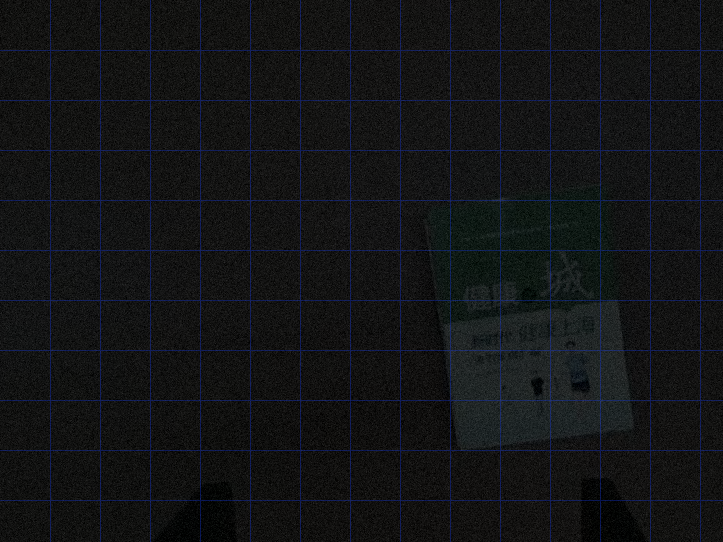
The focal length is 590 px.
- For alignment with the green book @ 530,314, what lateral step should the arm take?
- Right: 9.0 cm.
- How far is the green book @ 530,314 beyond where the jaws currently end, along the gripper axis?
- About 41.8 cm.
